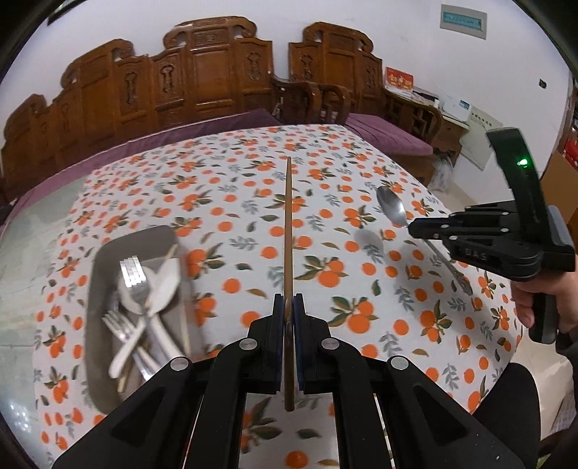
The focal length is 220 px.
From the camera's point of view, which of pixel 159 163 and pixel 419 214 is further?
pixel 159 163

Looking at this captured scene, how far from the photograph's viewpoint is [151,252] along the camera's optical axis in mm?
258

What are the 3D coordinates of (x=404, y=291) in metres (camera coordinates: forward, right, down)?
(0.261, 0.153, 0.061)

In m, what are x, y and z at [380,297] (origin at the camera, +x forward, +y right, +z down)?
(0.255, 0.114, 0.065)

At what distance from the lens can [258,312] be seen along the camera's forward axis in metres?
0.235

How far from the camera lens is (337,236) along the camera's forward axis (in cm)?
32.0

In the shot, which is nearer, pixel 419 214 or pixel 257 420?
pixel 257 420

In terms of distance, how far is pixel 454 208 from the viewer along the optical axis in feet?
4.263

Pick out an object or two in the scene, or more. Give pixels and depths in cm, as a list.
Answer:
- tablecloth [231, 201]: 35.9 cm

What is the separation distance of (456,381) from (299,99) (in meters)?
1.000

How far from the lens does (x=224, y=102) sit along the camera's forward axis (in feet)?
3.281

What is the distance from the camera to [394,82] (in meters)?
1.183

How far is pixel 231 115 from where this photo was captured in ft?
3.388

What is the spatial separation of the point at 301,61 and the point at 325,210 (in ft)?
4.020

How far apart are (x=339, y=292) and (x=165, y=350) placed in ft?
0.667

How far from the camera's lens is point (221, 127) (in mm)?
914

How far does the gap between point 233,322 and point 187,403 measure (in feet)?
0.601

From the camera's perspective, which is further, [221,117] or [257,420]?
[221,117]
